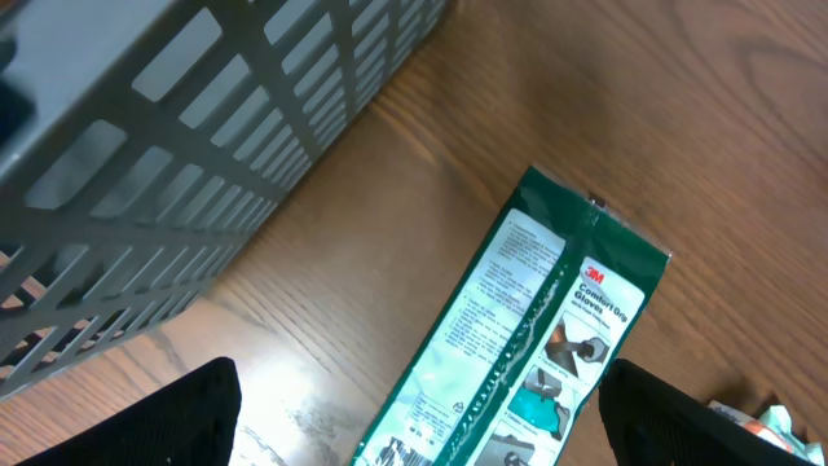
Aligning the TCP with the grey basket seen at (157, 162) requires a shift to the left.
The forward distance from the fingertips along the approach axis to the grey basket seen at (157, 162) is 0.051 m.
